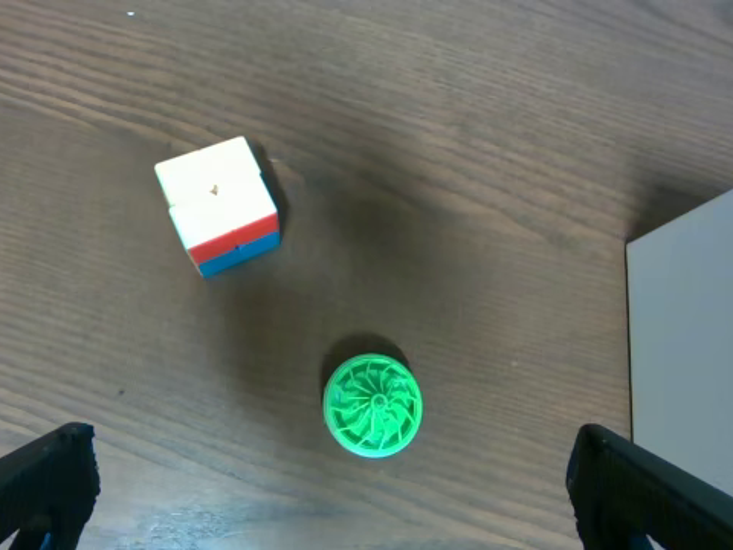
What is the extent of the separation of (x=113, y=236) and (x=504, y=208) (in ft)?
0.803

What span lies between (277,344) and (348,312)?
0.150ft

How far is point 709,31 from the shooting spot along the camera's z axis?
16.32 inches

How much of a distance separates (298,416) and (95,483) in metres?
0.178

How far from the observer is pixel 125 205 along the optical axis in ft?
0.939

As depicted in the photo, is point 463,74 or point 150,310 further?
point 463,74

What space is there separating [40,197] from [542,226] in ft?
1.027

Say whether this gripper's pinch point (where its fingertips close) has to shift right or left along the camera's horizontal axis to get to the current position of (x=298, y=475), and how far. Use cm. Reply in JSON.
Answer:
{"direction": "left", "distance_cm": 2.8}

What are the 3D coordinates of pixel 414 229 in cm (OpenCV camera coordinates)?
(2.9, -2.8, 31.6)

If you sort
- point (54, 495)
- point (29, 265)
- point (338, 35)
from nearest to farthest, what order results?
point (54, 495)
point (29, 265)
point (338, 35)

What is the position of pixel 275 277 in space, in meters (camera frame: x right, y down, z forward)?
(-0.054, 0.001, 0.291)

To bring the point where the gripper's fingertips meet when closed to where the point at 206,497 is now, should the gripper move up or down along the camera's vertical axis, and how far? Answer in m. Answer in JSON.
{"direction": "down", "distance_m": 0.081}

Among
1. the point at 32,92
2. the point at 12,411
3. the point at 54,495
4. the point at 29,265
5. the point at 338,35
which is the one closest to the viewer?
the point at 54,495

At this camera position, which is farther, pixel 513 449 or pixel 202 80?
pixel 202 80

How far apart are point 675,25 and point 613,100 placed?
0.101 meters

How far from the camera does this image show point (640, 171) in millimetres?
361

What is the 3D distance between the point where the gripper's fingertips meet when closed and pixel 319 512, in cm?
18.7

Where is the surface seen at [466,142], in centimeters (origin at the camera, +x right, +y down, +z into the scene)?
(6.7, -9.0, 34.3)

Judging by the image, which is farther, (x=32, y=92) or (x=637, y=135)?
(x=637, y=135)

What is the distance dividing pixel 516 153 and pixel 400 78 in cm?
9.5

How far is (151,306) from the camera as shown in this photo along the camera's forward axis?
0.892 feet

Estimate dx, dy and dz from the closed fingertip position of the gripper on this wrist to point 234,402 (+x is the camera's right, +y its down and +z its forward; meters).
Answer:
(-0.064, 0.036, 0.171)

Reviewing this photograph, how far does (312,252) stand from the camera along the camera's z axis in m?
0.299

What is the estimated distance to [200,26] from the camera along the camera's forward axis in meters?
0.333

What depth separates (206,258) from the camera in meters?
0.256

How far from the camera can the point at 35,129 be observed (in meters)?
0.290

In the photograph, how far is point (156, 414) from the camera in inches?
10.08
